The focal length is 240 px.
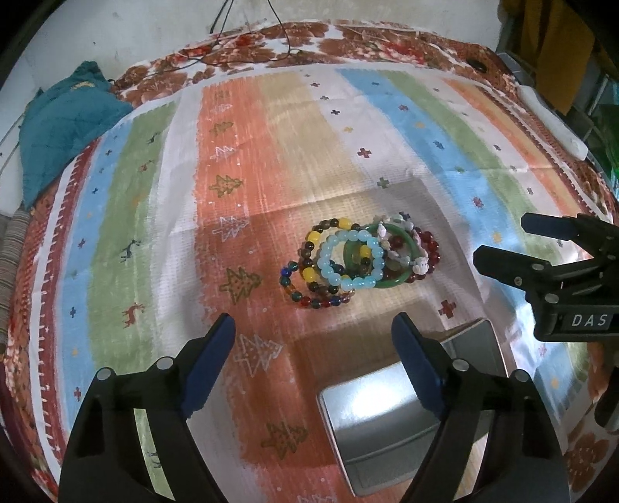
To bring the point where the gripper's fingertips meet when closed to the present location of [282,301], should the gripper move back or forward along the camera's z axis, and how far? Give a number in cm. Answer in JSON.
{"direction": "forward", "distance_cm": 8.5}

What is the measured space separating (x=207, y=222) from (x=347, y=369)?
0.700 feet

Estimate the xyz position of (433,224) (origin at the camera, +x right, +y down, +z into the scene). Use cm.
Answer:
(14.3, -3.7, 25.7)

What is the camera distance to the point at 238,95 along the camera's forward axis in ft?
1.234

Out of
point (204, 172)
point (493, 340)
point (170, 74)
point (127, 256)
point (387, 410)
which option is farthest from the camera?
point (170, 74)

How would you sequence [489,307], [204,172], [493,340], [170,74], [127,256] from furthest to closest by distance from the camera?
[170,74] → [204,172] → [127,256] → [489,307] → [493,340]

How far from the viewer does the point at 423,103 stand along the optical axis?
0.394 metres

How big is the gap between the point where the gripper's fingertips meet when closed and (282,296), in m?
0.092

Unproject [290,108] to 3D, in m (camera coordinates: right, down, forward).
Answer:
(-0.040, -0.254, 0.354)

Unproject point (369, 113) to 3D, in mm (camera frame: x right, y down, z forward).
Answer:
(97, -248, 354)

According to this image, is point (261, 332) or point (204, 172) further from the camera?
point (204, 172)

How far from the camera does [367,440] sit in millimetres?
159

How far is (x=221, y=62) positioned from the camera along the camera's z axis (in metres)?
0.454

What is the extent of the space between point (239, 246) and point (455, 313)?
238 mm

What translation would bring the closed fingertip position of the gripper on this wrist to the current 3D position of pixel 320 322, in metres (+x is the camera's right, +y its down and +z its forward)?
(0.006, 0.026, 0.079)

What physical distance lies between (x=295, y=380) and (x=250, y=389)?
40 millimetres

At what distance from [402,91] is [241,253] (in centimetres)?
48.2

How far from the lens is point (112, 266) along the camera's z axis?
224mm

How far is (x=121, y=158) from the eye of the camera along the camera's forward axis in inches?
12.38

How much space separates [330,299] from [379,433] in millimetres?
137

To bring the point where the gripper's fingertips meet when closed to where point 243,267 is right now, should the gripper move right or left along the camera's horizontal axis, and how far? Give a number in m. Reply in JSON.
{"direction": "left", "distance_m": 0.069}

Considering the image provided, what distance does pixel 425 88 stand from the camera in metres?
0.439

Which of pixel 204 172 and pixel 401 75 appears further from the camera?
pixel 401 75

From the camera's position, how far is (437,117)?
371mm

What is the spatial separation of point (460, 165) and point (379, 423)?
367 millimetres

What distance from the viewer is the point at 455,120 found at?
0.376 metres

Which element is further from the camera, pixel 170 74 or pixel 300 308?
pixel 170 74
